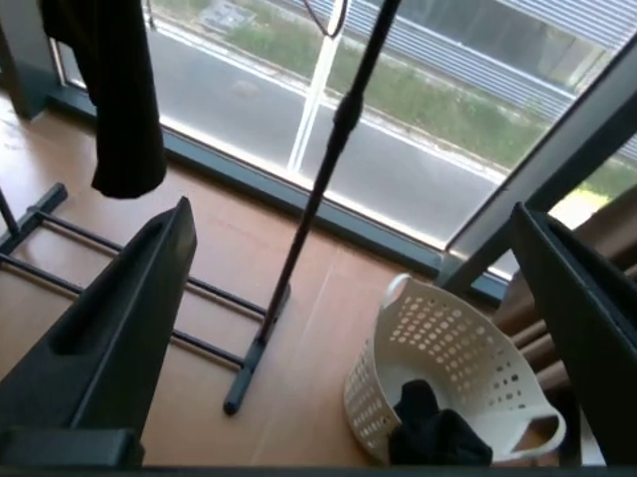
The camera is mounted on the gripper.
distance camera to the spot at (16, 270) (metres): 1.079
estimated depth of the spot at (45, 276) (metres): 1.076
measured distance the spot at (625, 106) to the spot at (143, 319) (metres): 0.939
